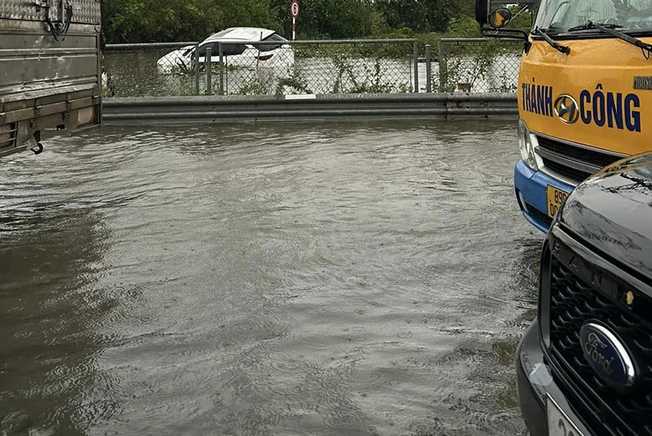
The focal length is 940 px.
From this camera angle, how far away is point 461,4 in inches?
1734

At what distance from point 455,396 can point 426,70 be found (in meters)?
12.5

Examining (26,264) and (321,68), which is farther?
(321,68)

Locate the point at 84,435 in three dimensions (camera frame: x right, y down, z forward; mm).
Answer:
(-940, 847, 3593)

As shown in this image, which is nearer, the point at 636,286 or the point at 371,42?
the point at 636,286

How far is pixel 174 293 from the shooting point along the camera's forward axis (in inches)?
217

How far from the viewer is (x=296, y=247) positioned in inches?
259

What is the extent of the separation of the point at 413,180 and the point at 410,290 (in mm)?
3842

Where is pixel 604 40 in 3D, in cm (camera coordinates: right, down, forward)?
(140, -90, 480)

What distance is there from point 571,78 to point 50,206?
5016mm

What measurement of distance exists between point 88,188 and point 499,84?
8.60 meters

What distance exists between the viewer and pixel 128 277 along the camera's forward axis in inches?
232

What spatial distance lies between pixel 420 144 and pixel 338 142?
45.0 inches

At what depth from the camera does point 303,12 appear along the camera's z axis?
45.1m

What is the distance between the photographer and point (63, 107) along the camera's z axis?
28.2ft

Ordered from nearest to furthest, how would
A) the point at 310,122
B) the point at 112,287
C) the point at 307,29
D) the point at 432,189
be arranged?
the point at 112,287 → the point at 432,189 → the point at 310,122 → the point at 307,29

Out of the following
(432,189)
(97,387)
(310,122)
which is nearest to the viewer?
(97,387)

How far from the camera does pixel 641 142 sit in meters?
4.40

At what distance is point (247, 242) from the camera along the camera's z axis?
674cm

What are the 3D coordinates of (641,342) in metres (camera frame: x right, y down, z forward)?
(0.61, 0.24, 1.84)

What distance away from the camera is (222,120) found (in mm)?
15291

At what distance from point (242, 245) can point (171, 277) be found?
0.91m

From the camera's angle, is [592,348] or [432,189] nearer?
[592,348]
